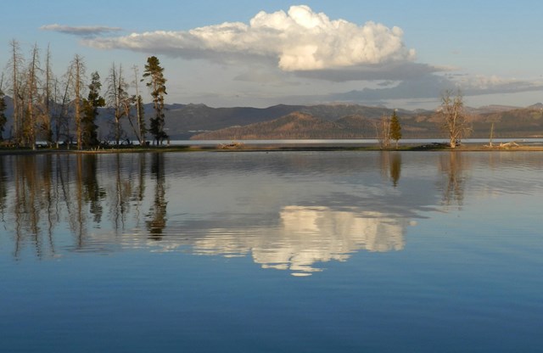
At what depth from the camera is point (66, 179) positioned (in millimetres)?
43719

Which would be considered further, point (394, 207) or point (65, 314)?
point (394, 207)

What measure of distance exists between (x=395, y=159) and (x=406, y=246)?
57467 millimetres

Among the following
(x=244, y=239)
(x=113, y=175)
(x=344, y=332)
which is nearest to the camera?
(x=344, y=332)

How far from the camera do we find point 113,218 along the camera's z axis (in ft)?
76.7

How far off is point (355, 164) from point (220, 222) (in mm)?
43720

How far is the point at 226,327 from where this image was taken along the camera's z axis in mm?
10281

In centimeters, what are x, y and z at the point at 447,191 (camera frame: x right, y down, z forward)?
(1057, 89, 3347)

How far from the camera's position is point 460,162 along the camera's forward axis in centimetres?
6656

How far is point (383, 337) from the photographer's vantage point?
9727 mm

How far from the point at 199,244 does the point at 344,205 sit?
11053 mm

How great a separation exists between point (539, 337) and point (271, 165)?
2143 inches

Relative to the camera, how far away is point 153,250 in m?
16.8

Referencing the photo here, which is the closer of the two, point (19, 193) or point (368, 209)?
point (368, 209)

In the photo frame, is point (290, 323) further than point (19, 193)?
No

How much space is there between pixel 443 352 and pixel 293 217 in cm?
1432

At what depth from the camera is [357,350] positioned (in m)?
9.20

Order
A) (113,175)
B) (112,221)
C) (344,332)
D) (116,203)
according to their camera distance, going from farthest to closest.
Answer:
(113,175), (116,203), (112,221), (344,332)

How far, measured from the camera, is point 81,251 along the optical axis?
665 inches

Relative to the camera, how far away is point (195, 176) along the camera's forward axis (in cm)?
4566

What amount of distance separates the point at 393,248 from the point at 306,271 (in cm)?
410

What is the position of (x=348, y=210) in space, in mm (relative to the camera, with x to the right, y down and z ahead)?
(3472, 1554, 25203)

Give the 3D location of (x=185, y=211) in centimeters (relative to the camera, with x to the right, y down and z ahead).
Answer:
(-387, 158, 2508)
